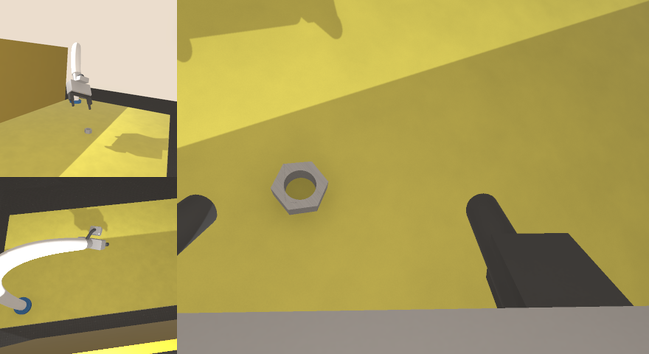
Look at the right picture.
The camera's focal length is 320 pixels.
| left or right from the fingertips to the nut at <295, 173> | left |
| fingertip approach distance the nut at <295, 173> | 102 mm |
